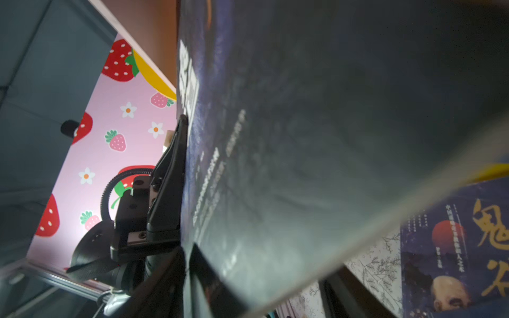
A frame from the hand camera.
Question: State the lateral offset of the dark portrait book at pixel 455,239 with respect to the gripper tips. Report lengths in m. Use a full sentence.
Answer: The side-to-side move that centers the gripper on the dark portrait book at pixel 455,239 is 0.237 m right.

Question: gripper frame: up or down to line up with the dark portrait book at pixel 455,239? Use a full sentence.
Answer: To aim directly at the dark portrait book at pixel 455,239, the end effector must shift, in its own frame, down.

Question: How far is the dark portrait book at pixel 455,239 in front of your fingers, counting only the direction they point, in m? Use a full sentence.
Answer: Along where the gripper points, the separation between its tips and the dark portrait book at pixel 455,239 is 0.079 m.

